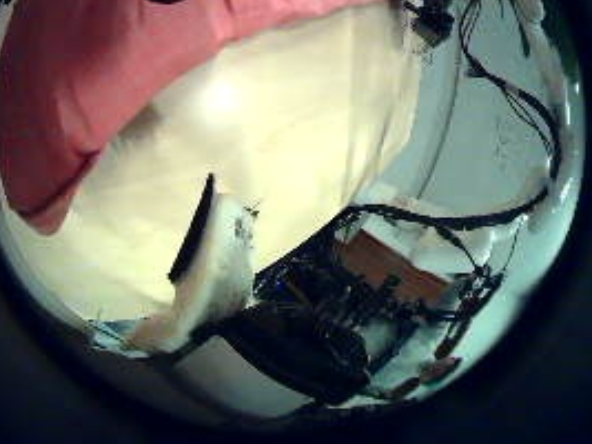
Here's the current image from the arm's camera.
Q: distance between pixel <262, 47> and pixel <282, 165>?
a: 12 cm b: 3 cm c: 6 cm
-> a
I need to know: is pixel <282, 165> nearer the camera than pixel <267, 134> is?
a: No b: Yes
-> a
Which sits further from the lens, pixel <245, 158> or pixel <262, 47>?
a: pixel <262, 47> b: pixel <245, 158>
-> b
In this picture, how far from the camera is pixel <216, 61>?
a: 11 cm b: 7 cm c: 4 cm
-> b
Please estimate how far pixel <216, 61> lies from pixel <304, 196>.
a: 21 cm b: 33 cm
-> a
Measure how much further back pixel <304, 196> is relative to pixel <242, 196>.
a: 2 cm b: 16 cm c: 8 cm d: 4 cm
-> c
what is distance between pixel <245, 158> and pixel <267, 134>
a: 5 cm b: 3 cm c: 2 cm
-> b
